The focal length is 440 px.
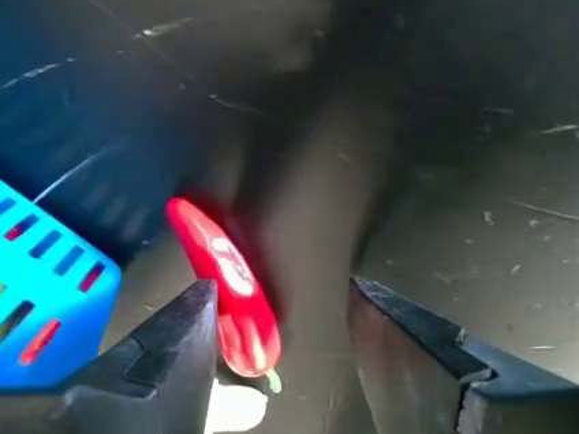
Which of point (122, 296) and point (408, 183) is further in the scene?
point (122, 296)

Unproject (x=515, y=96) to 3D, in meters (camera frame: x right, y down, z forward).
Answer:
(0.045, -0.024, 0.094)

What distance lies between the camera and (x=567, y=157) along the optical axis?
0.099m

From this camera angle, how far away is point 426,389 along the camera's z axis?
2.82 inches

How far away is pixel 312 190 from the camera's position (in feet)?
0.362

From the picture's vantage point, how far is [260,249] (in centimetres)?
12.1

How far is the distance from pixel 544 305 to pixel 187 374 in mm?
94

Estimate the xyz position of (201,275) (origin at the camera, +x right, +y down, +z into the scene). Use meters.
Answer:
(-0.024, 0.015, 0.117)

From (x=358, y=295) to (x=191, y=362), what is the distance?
0.041 metres

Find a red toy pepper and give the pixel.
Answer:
(223,291)

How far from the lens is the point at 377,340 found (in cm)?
8.8

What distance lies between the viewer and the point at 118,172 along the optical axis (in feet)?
0.376

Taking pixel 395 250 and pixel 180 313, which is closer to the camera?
pixel 180 313

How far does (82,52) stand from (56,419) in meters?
0.092

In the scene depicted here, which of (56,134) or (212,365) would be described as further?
(56,134)

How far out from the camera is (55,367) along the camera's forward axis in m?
0.095

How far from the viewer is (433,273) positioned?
0.118 meters

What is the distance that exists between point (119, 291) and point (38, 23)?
7.8 centimetres
